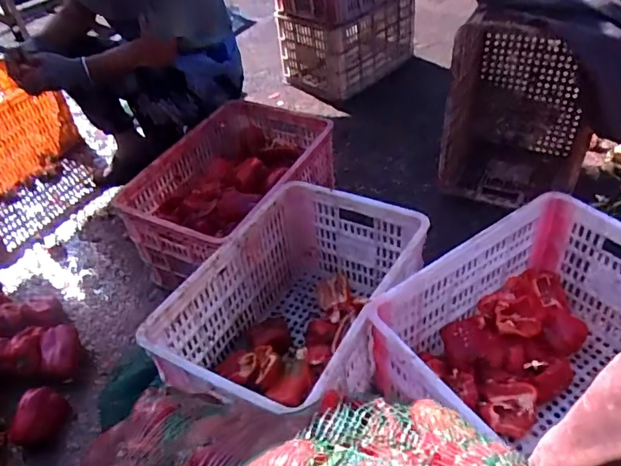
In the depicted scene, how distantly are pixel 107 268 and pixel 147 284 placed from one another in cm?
14.4

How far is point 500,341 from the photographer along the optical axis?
39.53 inches

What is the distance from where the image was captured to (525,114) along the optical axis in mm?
1537

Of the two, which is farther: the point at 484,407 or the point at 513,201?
the point at 513,201

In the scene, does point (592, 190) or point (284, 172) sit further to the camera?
point (592, 190)

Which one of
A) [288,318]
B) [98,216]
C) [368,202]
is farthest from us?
[98,216]

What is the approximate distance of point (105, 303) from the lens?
1.300 metres

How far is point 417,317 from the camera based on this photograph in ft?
3.152

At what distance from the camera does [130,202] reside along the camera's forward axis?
1195 mm

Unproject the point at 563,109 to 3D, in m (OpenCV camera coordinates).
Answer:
(0.746, -0.363, 1.469)

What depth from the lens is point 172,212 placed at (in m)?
1.190

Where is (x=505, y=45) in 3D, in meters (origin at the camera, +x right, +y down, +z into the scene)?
(0.553, -0.533, 1.417)

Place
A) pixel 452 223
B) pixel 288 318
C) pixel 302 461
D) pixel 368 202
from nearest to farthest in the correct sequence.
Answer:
pixel 302 461 < pixel 368 202 < pixel 288 318 < pixel 452 223

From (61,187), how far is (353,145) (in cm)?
100.8

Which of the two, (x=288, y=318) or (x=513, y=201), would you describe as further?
(x=513, y=201)

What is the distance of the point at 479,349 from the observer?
99.2 cm

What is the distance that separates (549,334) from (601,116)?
1.648ft

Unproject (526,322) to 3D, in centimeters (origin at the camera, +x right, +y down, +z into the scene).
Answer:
(43.0, 17.9, 99.2)

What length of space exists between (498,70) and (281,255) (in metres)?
0.862

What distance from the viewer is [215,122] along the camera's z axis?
4.411 feet

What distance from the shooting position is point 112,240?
58.51 inches

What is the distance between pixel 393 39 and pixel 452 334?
1415 mm

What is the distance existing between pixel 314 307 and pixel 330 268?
0.370 feet
